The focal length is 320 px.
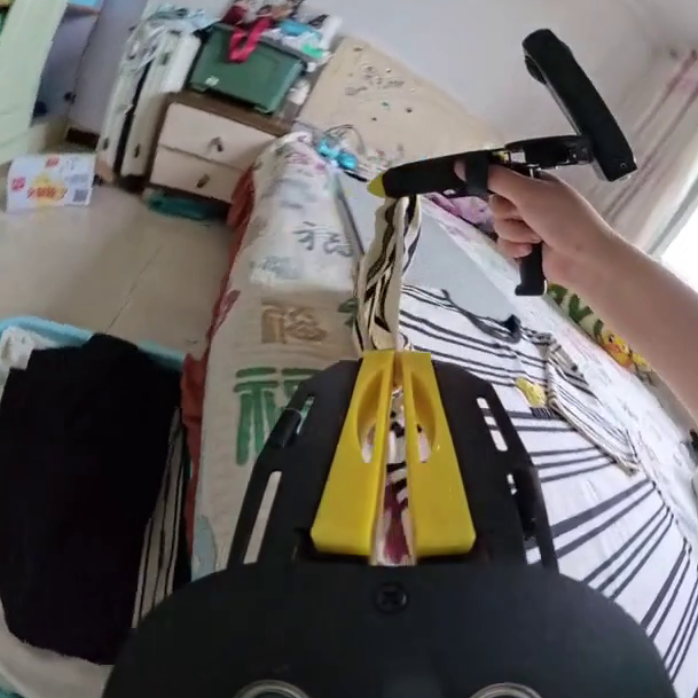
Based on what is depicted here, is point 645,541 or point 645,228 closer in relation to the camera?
point 645,541

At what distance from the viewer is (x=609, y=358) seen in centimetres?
121.1

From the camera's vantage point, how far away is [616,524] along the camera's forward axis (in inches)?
11.63

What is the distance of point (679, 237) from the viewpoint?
4.847 feet

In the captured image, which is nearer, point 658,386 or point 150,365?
point 150,365

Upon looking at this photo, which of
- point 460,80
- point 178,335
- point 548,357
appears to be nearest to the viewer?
point 548,357

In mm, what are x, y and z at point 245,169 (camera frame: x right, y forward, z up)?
(-513, 1361, 840)

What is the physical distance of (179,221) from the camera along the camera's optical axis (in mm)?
1427

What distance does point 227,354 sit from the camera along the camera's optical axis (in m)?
0.376

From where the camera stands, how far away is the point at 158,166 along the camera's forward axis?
127.9 centimetres

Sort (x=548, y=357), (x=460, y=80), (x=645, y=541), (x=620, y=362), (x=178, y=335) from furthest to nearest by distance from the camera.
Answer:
(x=460, y=80) → (x=620, y=362) → (x=178, y=335) → (x=548, y=357) → (x=645, y=541)

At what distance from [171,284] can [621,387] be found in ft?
5.785

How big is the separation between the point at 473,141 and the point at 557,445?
7.606ft

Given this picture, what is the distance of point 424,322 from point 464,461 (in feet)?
1.432

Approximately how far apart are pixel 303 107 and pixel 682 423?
294.0 centimetres

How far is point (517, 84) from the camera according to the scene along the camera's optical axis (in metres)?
1.593

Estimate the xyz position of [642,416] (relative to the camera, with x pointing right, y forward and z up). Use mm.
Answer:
(1019, 807, -248)

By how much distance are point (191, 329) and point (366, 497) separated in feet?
3.669

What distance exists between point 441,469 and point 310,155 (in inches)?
56.50

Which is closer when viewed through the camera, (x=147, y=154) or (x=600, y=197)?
(x=147, y=154)

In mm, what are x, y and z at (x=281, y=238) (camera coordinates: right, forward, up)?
(-130, 581, 204)

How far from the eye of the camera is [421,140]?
1869mm

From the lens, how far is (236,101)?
1.366 m
